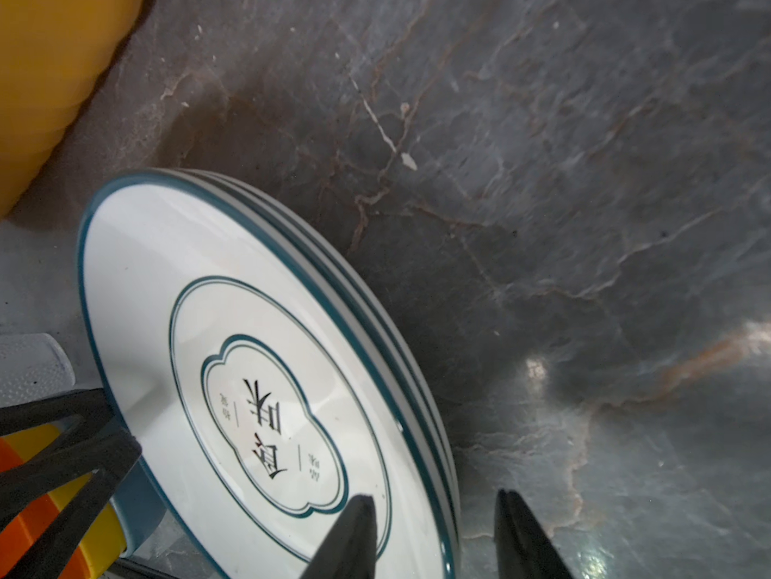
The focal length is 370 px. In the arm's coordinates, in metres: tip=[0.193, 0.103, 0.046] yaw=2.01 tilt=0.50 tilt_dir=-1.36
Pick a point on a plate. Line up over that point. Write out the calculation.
Plate: at (273, 418)
Where the gripper would land: (432, 504)
Error right in the image ≈ -0.084 m
Error up in the image ≈ -0.016 m, ignoring height (the point only appears above the landing spot because of the viewpoint)
Image right, in the arm's axes = (cos(yaw), sin(yaw)) = (cos(2.01), sin(2.01)) = (-0.425, 0.905)
Image up, in the arm's axes = (-sin(yaw), cos(yaw)) = (-0.905, -0.425)
Move = error right · image right + error up · image up = -0.084 · (-0.425, 0.905) + (-0.016) · (-0.905, -0.425) = (0.050, -0.069) m
Goal = tip + move = (0.193, 0.103) + (0.050, -0.069) = (0.243, 0.034) m
Length of the move = √(0.050² + (-0.069)²) = 0.085 m
Already lined up (within 0.02 m)? 0.085 ≥ 0.02, so no
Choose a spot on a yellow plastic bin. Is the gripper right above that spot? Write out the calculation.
Yellow plastic bin: at (23, 39)
Where the gripper would land: (432, 504)
Error right in the image ≈ -0.138 m
Error up in the image ≈ 0.111 m
Image right, in the arm's axes = (cos(yaw), sin(yaw)) = (cos(2.01), sin(2.01)) = (-0.425, 0.905)
Image up, in the arm's axes = (-sin(yaw), cos(yaw)) = (-0.905, -0.425)
Move = error right · image right + error up · image up = -0.138 · (-0.425, 0.905) + 0.111 · (-0.905, -0.425) = (-0.042, -0.172) m
Goal = tip + move = (0.193, 0.103) + (-0.042, -0.172) = (0.151, -0.069) m
Length of the move = √((-0.042)² + (-0.172)²) = 0.177 m
Lined up (within 0.02 m)? 0.177 ≥ 0.02, so no
